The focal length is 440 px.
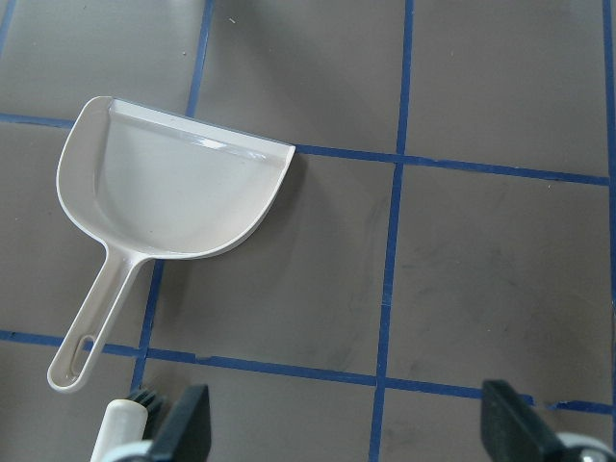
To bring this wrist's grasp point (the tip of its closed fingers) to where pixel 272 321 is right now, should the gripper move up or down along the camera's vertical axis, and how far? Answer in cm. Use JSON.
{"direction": "down", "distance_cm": 3.7}

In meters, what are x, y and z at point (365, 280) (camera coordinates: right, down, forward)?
(0.054, 0.055, 0.468)

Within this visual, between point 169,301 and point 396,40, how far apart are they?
389mm

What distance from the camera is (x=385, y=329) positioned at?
0.458 m

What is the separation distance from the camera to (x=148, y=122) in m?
0.494

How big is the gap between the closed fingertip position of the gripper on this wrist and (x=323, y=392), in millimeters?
305

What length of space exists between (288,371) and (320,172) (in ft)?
0.697

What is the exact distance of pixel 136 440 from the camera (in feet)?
1.292

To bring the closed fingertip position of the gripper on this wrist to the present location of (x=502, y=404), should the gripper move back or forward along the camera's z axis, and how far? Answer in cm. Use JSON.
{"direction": "back", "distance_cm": 3.0}

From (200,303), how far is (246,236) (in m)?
0.085

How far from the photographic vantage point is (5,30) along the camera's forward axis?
52.8 cm

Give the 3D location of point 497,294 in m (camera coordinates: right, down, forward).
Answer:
(0.191, 0.069, 0.463)

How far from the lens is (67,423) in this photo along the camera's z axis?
1.455 ft

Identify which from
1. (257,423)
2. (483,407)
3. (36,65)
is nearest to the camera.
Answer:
(483,407)

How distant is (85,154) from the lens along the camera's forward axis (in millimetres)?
484

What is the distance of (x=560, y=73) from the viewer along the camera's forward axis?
0.509 metres

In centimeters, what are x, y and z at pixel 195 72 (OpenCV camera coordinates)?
(-13.6, -18.0, 51.5)

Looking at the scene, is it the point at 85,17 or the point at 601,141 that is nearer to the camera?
the point at 601,141

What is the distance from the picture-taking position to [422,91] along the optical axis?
0.507 meters

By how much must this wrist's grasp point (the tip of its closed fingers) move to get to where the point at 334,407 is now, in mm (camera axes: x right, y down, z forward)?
(10, 119, 284)

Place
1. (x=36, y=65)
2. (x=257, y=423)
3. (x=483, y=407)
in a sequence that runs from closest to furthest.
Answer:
(x=483, y=407)
(x=257, y=423)
(x=36, y=65)

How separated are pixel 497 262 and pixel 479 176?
95mm

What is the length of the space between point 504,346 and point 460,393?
66 millimetres

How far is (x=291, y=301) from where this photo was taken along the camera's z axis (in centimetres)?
46.4

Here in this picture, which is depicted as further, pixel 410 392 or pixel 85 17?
pixel 85 17

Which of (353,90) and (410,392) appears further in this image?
(353,90)

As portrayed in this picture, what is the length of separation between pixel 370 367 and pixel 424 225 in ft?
0.521
